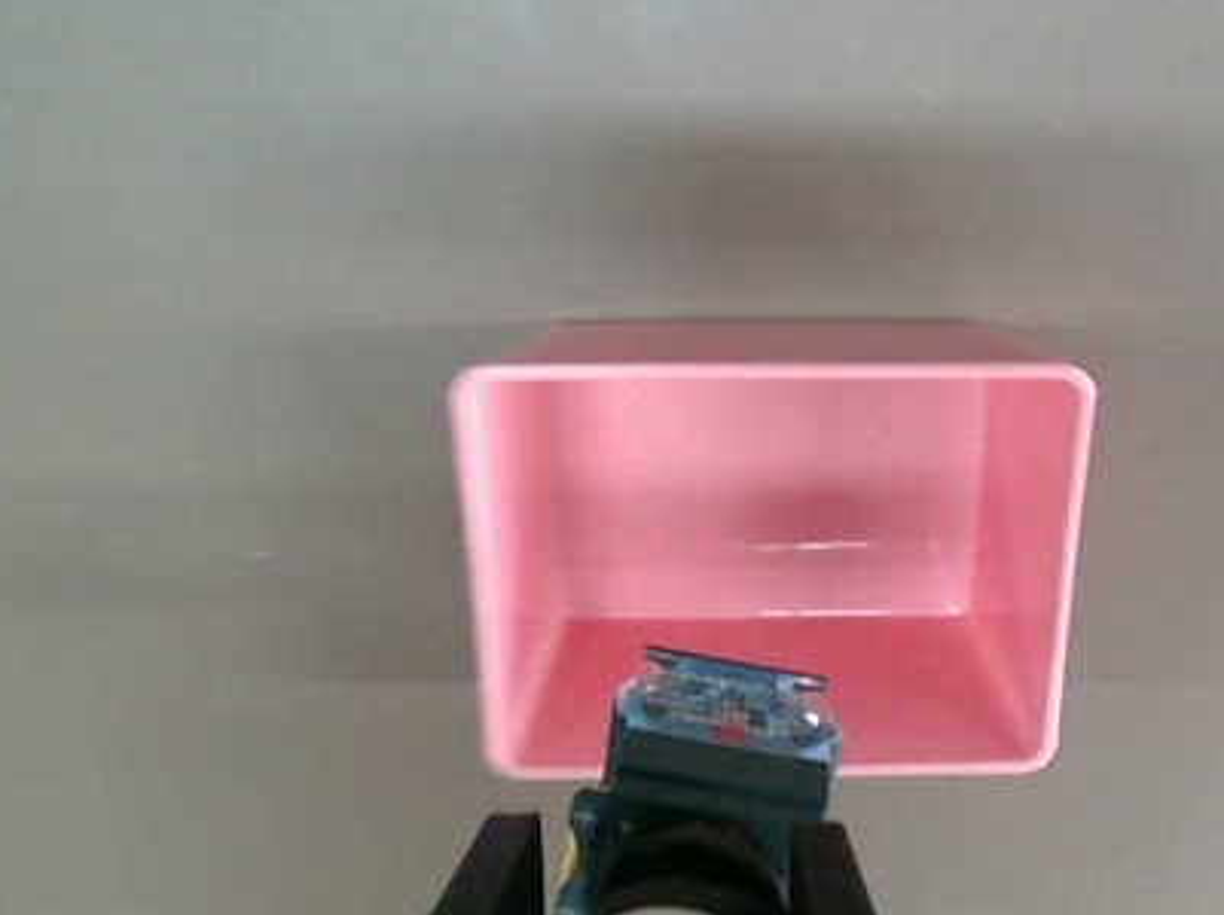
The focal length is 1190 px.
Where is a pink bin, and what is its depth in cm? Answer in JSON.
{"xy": [843, 501], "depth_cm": 34.9}
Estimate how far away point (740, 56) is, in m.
0.31
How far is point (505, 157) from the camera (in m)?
0.31
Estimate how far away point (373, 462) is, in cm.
34.1
